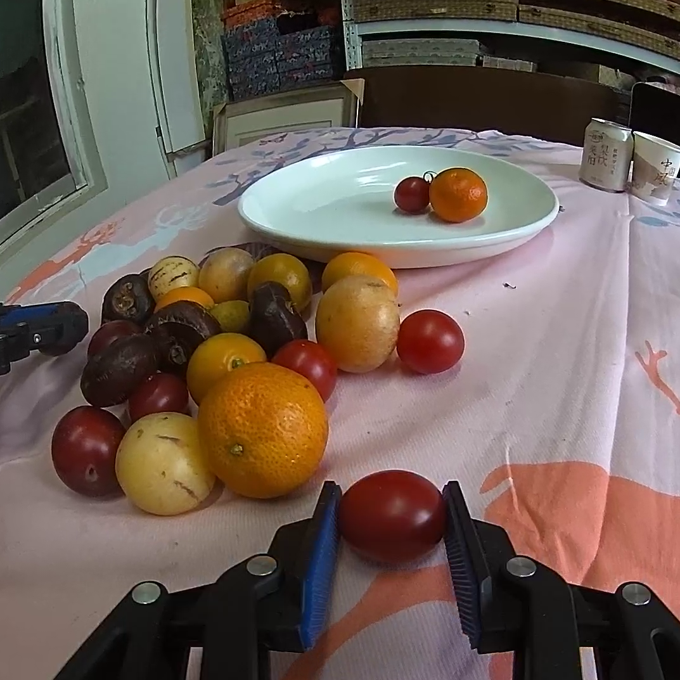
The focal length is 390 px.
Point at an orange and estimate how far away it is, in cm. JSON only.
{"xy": [262, 421], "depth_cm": 11.6}
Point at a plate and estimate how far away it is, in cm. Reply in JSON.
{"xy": [321, 206], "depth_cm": 31.6}
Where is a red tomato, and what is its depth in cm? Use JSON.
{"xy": [391, 516], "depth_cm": 10.4}
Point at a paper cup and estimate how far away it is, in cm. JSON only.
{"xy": [656, 158], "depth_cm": 32.0}
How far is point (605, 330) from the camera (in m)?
0.192
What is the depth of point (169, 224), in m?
0.347
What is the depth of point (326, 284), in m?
0.195
